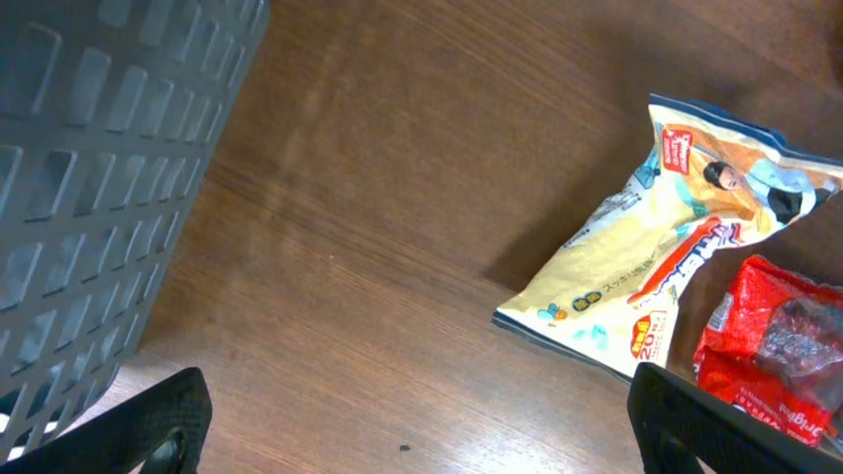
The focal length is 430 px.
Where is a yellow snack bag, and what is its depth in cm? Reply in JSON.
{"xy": [725, 186], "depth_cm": 23.6}
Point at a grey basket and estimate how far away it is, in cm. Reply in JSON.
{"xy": [124, 70], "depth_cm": 15.8}
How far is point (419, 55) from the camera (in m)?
0.303
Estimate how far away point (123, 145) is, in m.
0.177
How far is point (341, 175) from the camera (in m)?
0.311
